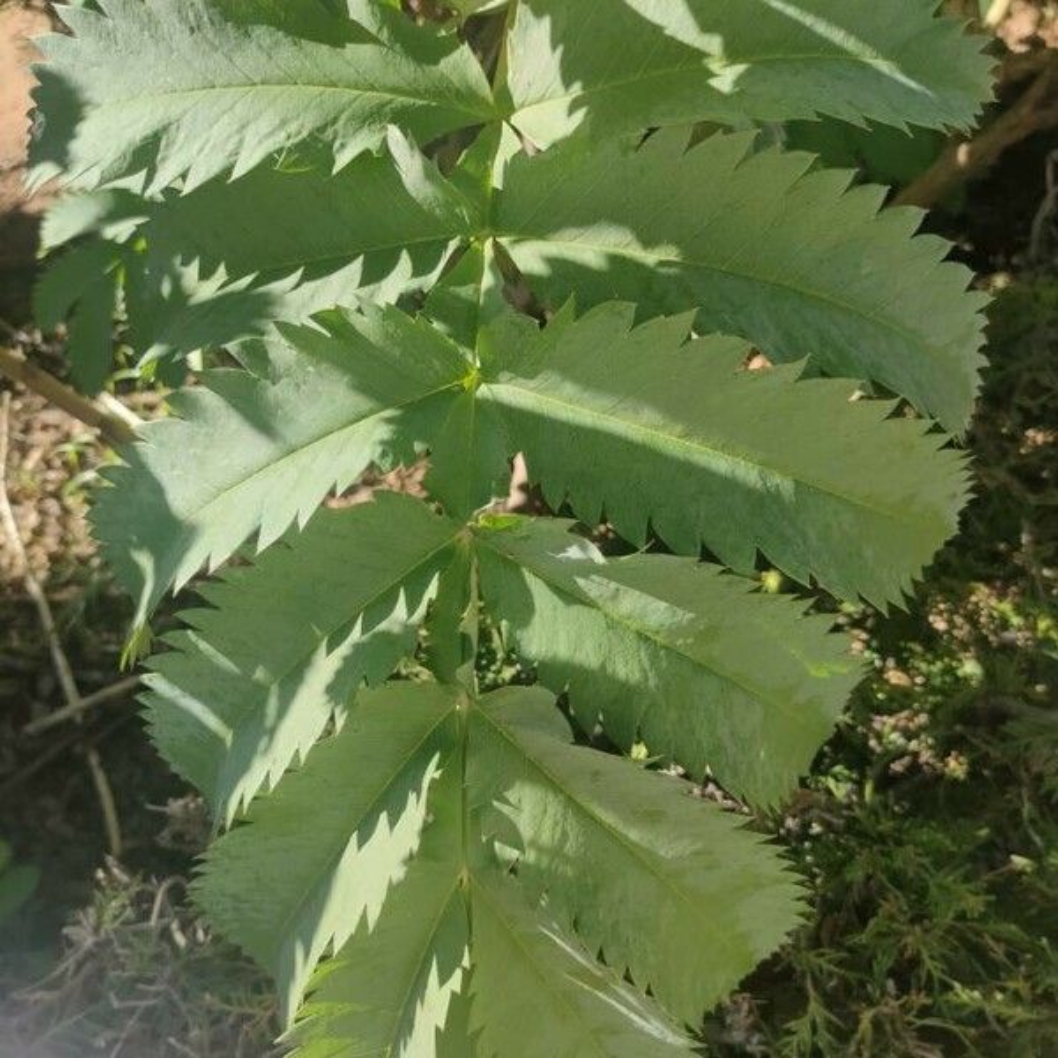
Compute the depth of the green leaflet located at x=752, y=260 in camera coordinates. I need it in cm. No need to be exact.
~48 centimetres

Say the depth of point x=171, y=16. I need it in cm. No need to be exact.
~47 centimetres

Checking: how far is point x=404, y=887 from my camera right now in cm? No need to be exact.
~48 centimetres

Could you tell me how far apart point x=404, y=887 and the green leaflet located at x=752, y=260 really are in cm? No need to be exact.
~17 centimetres

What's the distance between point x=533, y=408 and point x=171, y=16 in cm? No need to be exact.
~12 centimetres

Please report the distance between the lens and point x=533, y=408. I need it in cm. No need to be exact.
~48 centimetres

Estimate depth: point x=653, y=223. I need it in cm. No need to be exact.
~48 centimetres

